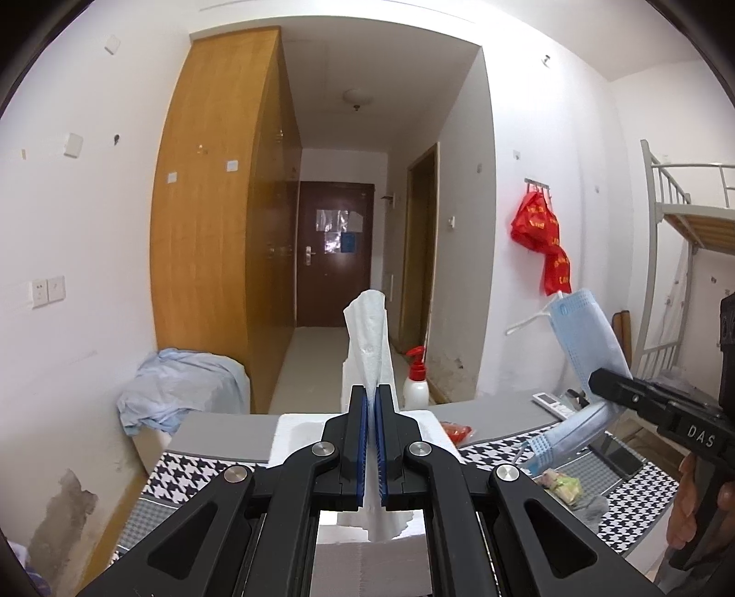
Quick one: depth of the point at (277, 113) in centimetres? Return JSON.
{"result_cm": 152}
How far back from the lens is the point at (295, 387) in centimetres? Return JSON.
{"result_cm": 222}
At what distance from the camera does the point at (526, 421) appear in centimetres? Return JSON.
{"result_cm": 54}
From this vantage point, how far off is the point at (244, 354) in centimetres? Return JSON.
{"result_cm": 138}
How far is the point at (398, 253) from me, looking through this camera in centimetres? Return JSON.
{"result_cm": 313}
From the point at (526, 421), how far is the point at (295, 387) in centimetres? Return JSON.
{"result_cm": 197}
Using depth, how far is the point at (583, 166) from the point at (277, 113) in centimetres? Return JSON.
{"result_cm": 217}
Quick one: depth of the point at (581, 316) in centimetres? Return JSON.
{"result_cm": 15}
